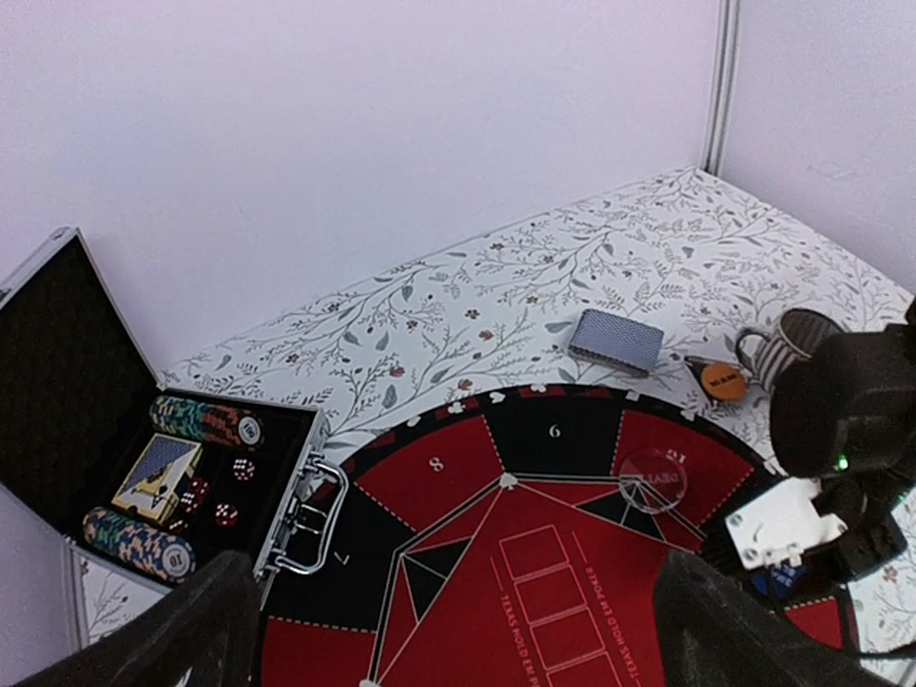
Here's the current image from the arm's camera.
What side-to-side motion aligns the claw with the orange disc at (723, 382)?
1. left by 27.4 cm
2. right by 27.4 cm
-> 2. right by 27.4 cm
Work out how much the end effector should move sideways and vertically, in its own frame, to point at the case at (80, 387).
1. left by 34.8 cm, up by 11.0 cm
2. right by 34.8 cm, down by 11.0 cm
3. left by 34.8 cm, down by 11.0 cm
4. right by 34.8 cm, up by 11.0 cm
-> 3. left by 34.8 cm, down by 11.0 cm
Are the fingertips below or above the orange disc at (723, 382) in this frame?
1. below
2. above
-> 1. below
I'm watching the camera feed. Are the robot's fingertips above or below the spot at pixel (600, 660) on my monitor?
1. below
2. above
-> 2. above
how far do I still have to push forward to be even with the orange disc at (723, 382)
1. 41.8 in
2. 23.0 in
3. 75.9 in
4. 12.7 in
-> 4. 12.7 in
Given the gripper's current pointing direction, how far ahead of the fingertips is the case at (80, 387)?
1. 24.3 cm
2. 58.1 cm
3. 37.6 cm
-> 1. 24.3 cm
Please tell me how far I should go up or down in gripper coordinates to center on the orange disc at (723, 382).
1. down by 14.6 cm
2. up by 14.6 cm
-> 1. down by 14.6 cm
